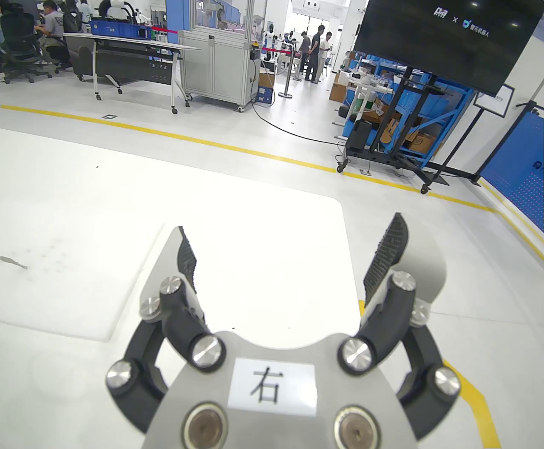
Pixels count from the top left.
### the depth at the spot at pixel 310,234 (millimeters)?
407 millimeters

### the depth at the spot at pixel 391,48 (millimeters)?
1590 millimeters

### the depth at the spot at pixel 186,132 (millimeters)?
2209 millimeters

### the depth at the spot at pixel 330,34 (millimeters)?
5169 millimeters

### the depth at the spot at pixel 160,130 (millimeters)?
2140 millimeters

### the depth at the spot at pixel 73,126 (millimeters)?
1909 millimeters

